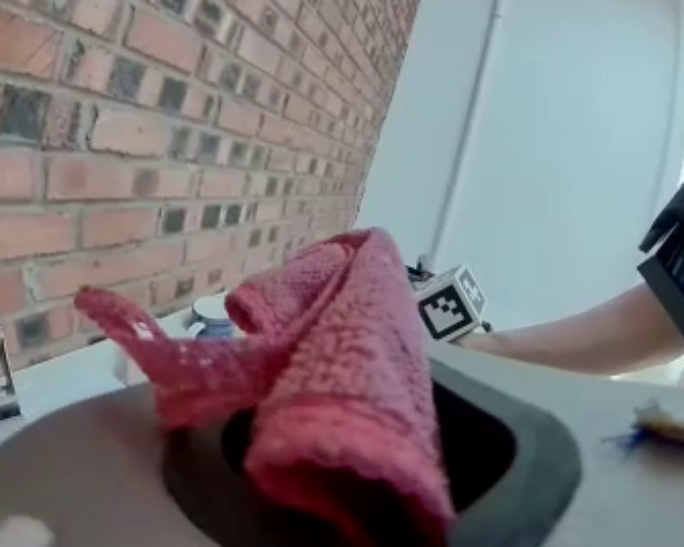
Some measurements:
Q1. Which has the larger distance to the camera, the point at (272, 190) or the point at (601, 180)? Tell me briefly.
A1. The point at (601, 180) lies farther out.

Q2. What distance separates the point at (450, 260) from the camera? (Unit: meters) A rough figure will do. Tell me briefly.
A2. Its depth is about 1.32m.

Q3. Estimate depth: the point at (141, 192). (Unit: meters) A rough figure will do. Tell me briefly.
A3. The depth is 0.39m.

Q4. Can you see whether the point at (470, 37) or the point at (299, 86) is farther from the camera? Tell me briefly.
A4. The farther one is the point at (470, 37).

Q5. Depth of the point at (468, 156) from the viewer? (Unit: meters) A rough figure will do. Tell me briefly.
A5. Estimated at 1.17m.

